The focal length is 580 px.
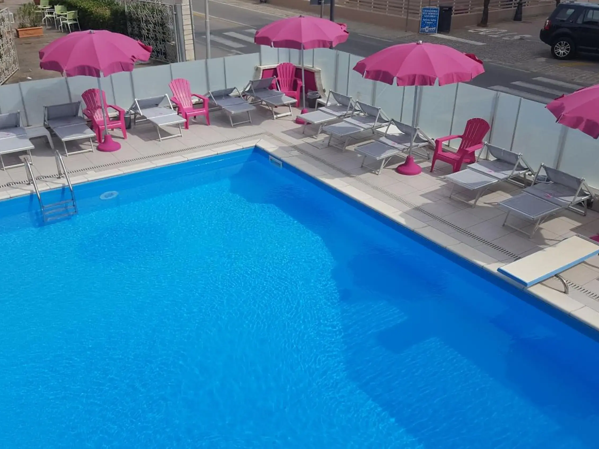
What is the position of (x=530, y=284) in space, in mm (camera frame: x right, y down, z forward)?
(2958, 766, 7371)

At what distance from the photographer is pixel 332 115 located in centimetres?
1287

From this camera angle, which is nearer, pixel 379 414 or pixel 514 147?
pixel 379 414

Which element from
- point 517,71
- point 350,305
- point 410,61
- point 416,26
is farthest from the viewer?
point 416,26

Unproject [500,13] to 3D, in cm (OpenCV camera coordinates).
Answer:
(966, -1017, 2769)

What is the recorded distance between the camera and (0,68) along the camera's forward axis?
51.2 ft

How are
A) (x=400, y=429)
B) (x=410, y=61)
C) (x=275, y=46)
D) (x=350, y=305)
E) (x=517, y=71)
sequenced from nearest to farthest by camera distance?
(x=400, y=429)
(x=350, y=305)
(x=410, y=61)
(x=275, y=46)
(x=517, y=71)

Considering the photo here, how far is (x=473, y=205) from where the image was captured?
9.82 meters

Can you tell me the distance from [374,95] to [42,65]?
275 inches

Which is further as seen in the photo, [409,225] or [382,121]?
[382,121]

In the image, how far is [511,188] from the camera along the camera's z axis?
412 inches

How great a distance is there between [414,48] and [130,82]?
682 centimetres

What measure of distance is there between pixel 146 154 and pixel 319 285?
5518mm

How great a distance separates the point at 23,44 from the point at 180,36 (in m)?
7.89

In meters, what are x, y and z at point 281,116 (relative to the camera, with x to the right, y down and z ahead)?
(-0.44, -2.69, 14.37)

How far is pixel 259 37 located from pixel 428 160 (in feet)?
15.0

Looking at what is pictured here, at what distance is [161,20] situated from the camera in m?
17.8

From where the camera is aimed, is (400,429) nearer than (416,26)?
Yes

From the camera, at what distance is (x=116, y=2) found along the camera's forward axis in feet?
67.7

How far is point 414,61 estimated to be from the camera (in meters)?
9.69

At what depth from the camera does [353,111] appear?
1287cm

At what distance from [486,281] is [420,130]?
4902mm

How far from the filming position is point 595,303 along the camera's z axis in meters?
7.37
